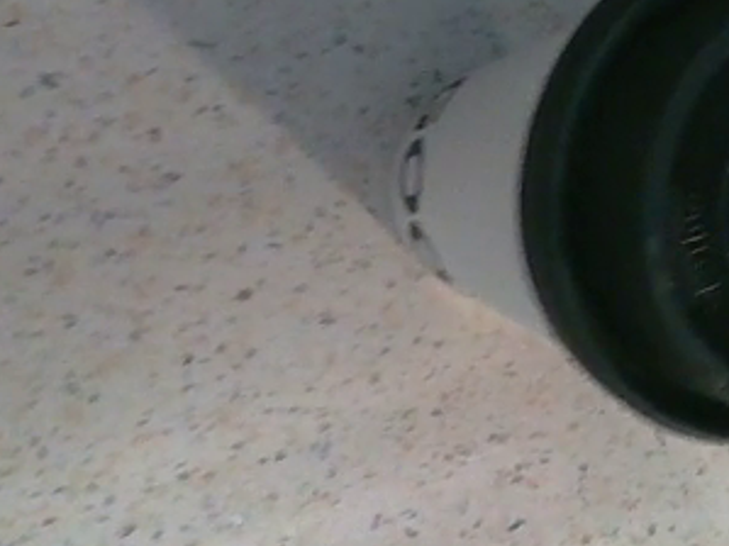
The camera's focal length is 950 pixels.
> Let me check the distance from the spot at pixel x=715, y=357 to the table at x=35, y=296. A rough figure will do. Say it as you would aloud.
Six inches.
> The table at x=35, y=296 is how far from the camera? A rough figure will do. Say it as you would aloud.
Nine inches.
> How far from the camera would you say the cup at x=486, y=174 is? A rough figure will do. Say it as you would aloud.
Seven inches.
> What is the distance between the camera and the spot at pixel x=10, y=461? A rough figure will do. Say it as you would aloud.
Nine inches.
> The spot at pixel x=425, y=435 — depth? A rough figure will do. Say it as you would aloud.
Eleven inches.
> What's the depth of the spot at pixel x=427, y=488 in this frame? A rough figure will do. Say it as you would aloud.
Eleven inches.
